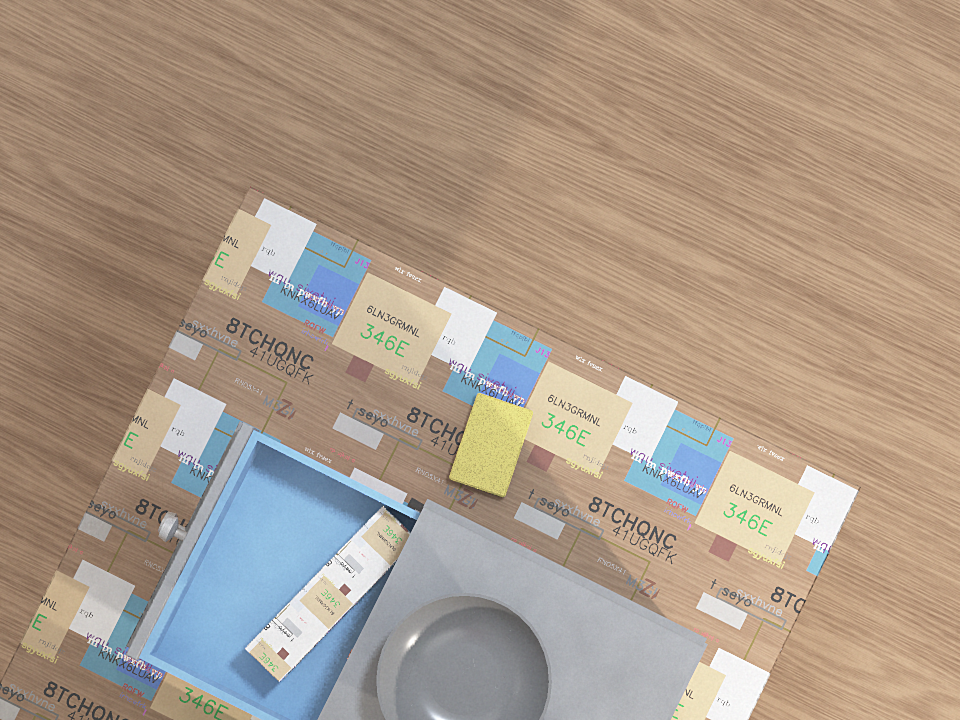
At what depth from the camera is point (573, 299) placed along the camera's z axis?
4.038 meters

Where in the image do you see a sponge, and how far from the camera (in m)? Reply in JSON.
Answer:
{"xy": [491, 445], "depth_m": 3.303}

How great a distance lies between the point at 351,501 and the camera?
115.61 inches

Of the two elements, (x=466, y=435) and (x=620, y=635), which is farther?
(x=466, y=435)

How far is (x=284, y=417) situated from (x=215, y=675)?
0.483m

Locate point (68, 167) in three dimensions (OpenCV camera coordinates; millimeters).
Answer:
(-586, -274, 4051)

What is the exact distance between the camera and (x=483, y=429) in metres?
3.304

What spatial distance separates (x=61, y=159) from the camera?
159.51 inches

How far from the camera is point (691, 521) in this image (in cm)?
332.2

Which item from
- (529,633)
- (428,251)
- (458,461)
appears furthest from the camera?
(428,251)

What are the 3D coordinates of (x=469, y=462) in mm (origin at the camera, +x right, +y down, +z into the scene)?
(-12, 119, 3301)

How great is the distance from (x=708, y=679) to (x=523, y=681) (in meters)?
0.539

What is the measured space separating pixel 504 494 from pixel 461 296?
23.9 cm

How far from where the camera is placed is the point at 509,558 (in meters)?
2.842

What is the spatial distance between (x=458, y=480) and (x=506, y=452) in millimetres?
64

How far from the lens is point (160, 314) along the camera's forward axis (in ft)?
13.241

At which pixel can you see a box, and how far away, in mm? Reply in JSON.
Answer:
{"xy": [330, 594], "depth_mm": 2891}

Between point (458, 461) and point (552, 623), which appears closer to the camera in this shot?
point (552, 623)

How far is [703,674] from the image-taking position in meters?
3.309
